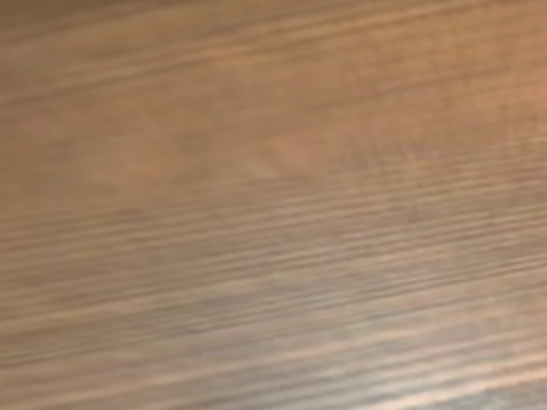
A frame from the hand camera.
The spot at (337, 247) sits 0.219 m from the camera.
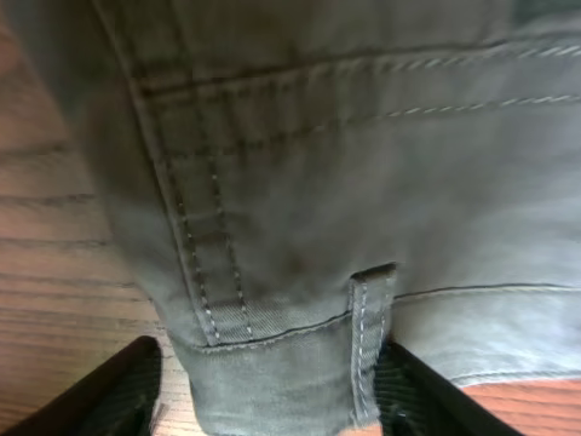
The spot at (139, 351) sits 0.081 m from the camera.
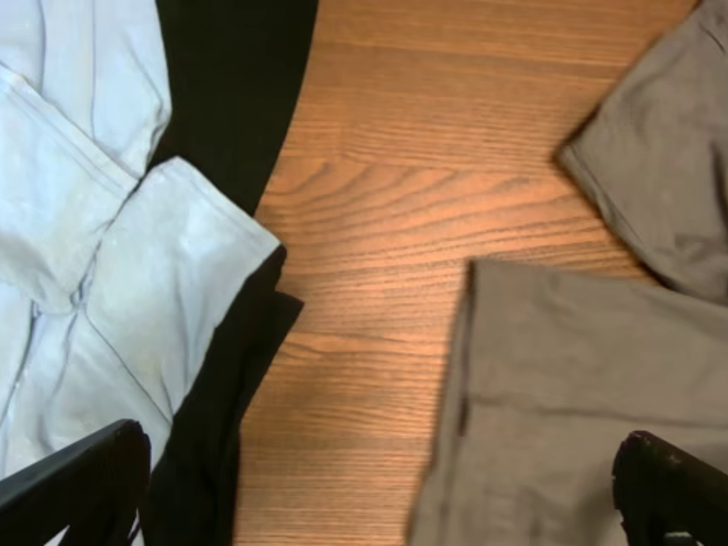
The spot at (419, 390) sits 0.347 m from the camera.
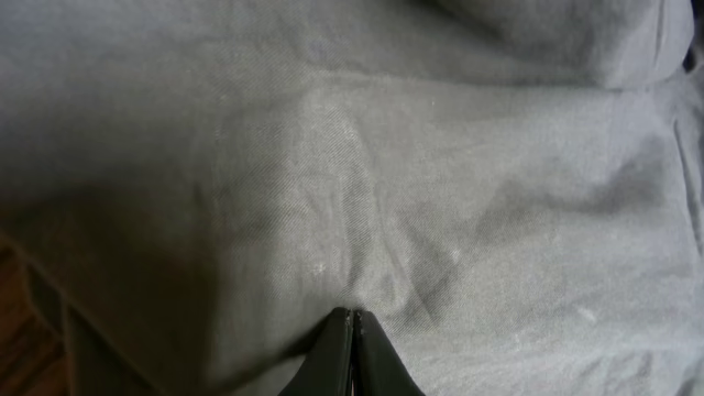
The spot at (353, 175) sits 0.106 m from the camera.
